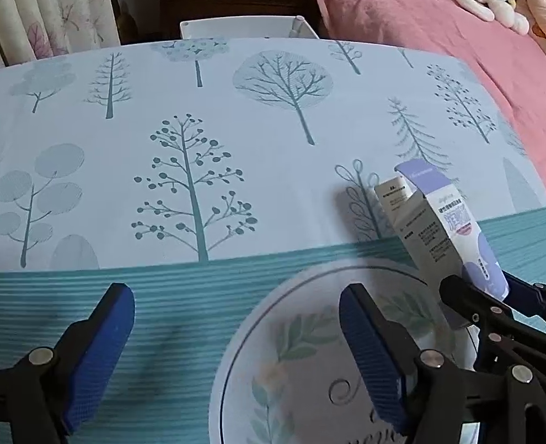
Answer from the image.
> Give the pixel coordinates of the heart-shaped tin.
I'd need a view that shows the heart-shaped tin, and this one doesn't.
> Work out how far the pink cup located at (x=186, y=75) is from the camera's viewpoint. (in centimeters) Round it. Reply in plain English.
There isn't a pink cup in this view.
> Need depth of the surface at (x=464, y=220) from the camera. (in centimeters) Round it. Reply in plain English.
The depth is 21 centimeters.
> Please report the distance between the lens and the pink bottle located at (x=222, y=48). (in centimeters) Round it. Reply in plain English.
This photo doesn't show any pink bottle.
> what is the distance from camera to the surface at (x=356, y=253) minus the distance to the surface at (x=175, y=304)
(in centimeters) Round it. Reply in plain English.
It's 4 centimeters farther away.
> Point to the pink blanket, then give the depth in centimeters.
(x=510, y=77), 70 centimeters
